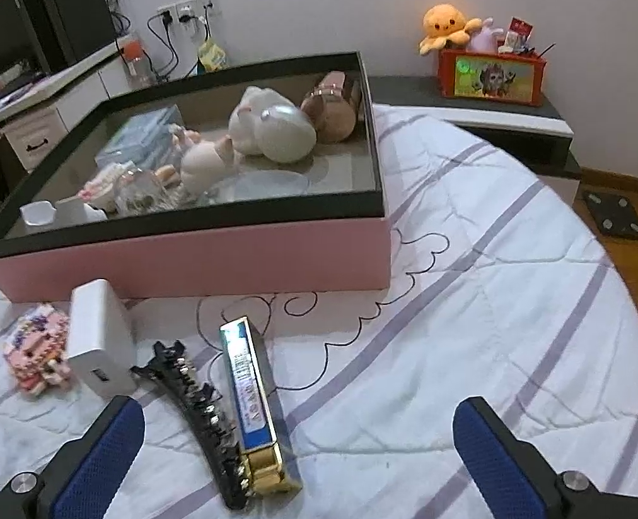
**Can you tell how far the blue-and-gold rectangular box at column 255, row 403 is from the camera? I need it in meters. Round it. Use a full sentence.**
The blue-and-gold rectangular box at column 255, row 403 lies at roughly 0.14 meters from the camera.

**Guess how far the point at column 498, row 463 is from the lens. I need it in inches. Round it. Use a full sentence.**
The z-distance from the camera to the point at column 498, row 463 is 3 inches.

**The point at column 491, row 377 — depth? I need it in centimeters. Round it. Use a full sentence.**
The point at column 491, row 377 sits 15 centimeters from the camera.

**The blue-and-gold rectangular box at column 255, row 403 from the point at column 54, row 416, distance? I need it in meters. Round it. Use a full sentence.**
The blue-and-gold rectangular box at column 255, row 403 and the point at column 54, row 416 are 0.12 meters apart.

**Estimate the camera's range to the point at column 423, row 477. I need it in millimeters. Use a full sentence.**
From the lens, the point at column 423, row 477 is about 127 millimeters away.

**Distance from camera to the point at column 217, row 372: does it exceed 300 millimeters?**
Nope

